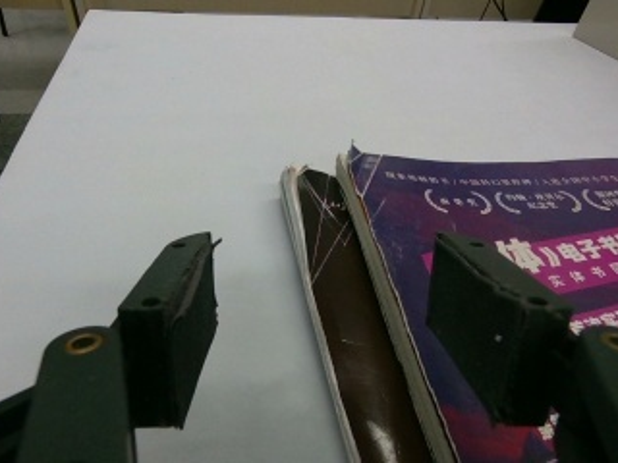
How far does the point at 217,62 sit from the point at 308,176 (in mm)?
160

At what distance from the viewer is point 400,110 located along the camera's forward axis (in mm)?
264

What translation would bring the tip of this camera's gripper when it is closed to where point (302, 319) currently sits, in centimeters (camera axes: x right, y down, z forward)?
(-0.7, 2.3, 3.1)

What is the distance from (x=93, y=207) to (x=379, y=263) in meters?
0.122

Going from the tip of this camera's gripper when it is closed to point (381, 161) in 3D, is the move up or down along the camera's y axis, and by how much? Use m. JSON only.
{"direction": "up", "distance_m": 0.038}

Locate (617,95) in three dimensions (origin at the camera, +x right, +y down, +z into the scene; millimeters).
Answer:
(226, -100, 317)

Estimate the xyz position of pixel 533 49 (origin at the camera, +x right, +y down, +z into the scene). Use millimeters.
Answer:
(196, -160, 374)

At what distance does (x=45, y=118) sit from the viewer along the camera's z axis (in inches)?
8.67

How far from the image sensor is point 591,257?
0.166 m

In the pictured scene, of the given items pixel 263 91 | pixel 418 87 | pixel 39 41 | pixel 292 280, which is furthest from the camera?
pixel 39 41

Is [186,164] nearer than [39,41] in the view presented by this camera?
Yes

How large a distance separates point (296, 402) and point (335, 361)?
0.016m

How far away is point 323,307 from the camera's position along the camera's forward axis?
139 mm

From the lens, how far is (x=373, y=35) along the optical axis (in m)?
0.362

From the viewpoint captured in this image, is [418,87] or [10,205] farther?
[418,87]

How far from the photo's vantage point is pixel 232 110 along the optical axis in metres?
0.244

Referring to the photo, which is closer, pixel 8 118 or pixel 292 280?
pixel 292 280

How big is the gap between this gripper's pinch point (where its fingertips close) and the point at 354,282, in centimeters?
3.8

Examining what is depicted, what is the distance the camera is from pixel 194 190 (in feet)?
0.621

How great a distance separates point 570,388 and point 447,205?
117 millimetres

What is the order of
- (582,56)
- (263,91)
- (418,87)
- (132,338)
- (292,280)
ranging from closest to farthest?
(132,338) → (292,280) → (263,91) → (418,87) → (582,56)

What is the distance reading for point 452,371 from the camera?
0.395ft

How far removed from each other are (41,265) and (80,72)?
16.8 centimetres

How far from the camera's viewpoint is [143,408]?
0.068 meters

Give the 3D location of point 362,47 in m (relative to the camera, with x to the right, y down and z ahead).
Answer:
(0.042, -0.149, 0.339)

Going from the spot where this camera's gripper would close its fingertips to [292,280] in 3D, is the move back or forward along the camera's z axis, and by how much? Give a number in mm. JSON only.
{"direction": "forward", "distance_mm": 43}

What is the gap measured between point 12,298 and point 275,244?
0.095 m
